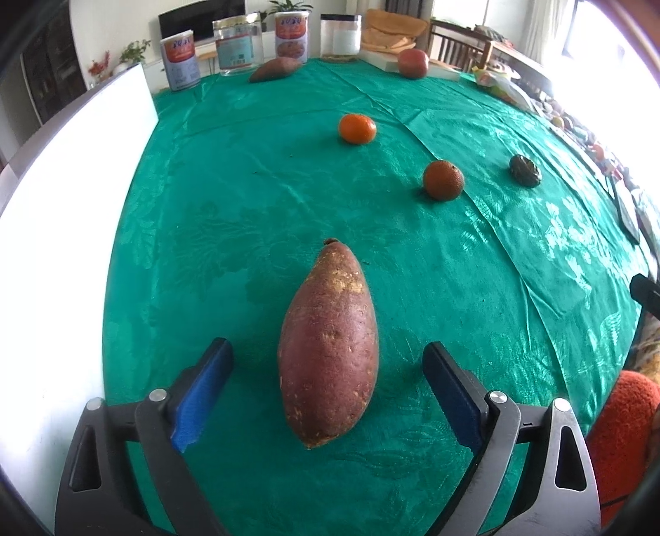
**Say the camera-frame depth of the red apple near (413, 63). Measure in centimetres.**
In this image, the depth of the red apple near (413, 63) is roughly 32.0cm.

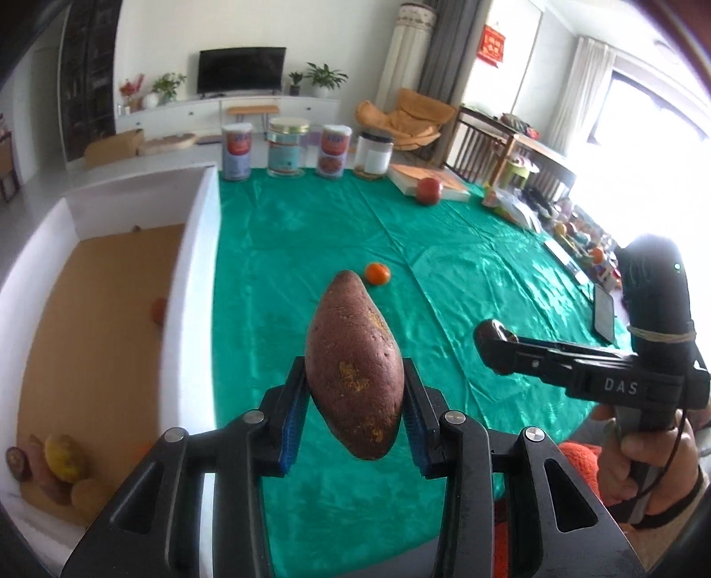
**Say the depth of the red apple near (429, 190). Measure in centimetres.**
In this image, the depth of the red apple near (429, 190) is roughly 56.1cm.

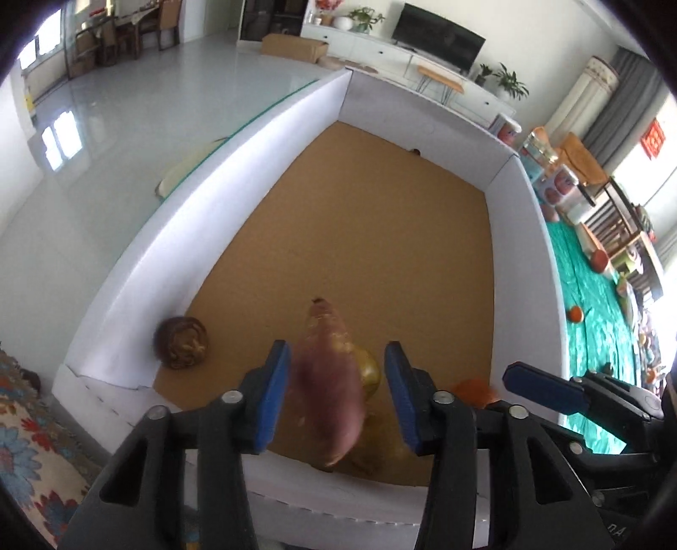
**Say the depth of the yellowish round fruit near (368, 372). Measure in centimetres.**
In this image, the depth of the yellowish round fruit near (368, 372) is roughly 15.3cm.

